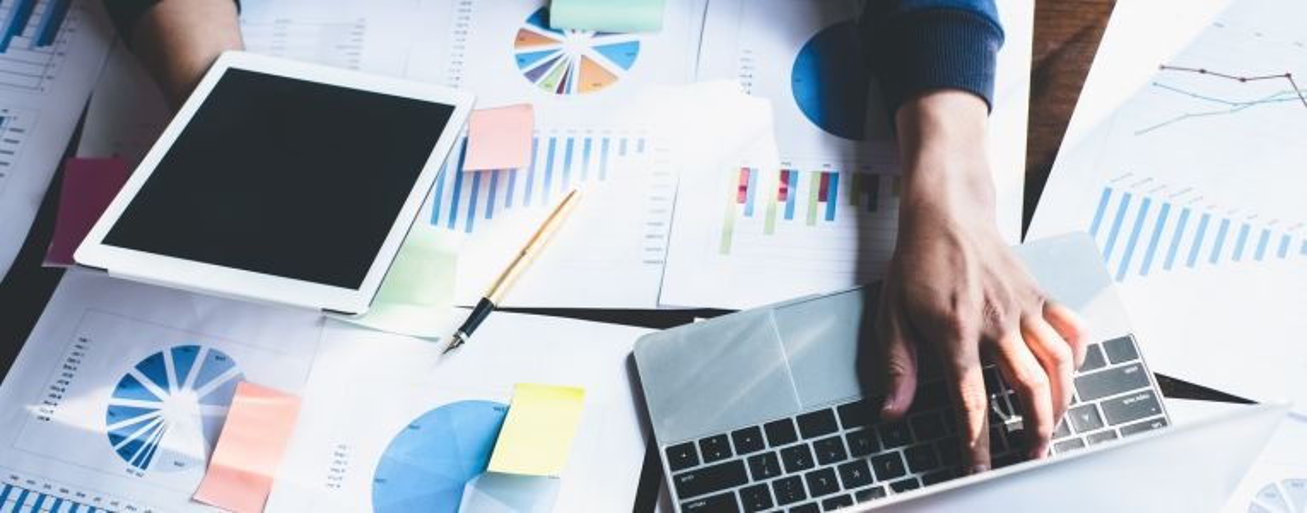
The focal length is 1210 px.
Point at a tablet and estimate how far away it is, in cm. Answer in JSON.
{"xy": [281, 185], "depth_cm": 69.0}
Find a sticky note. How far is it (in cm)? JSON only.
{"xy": [417, 286], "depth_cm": 73.0}
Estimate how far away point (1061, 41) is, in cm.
75.4
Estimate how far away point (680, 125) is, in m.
0.761
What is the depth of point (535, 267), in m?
0.733
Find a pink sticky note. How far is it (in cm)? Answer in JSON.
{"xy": [82, 202], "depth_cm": 77.7}
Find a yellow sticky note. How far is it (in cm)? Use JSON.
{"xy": [537, 430], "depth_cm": 68.1}
